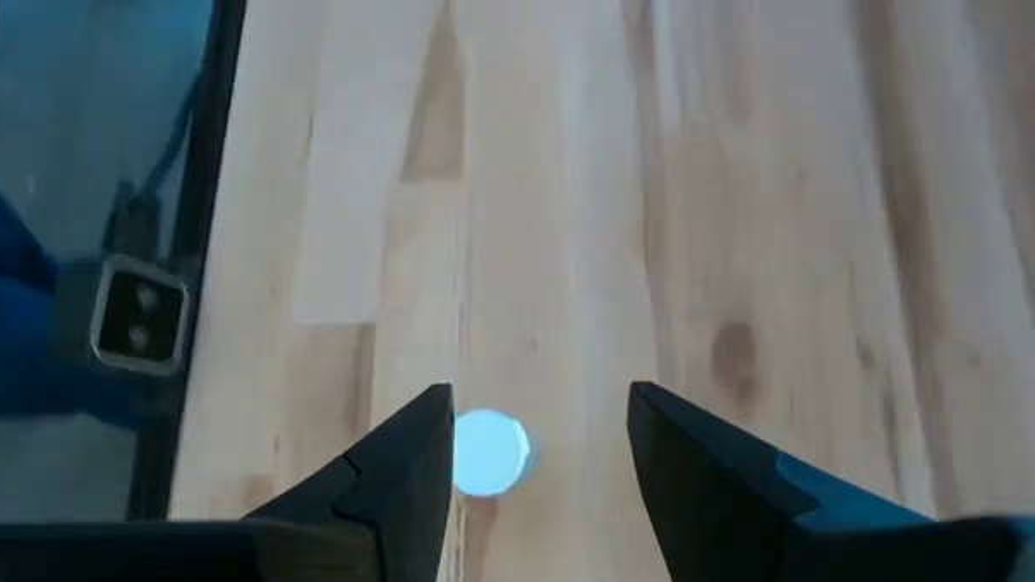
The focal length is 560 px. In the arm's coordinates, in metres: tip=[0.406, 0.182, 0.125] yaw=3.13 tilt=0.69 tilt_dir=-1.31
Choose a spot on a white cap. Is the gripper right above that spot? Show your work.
White cap: at (490, 454)
Where the gripper would land: (588, 446)
Gap right in the image ~ -0.028 m
Gap up in the image ~ -0.006 m
Image right, in the arm's axes = (cos(yaw), sin(yaw)) = (cos(3.13), sin(3.13)) = (-1.000, 0.012)
Image up, in the arm's axes = (-sin(yaw), cos(yaw)) = (-0.012, -1.000)
Move = gap right * image right + gap up * image up = -0.028 * (-1.000, 0.012) + (-0.006) * (-0.012, -1.000) = (0.028, 0.006) m
Target = tip + move = (0.406, 0.182) + (0.028, 0.006) = (0.434, 0.188) m
Length of the move = sqrt(0.028**2 + 0.006**2) = 0.029 m
Lined up (within 0.02 m)? 0.029 >= 0.02, so no
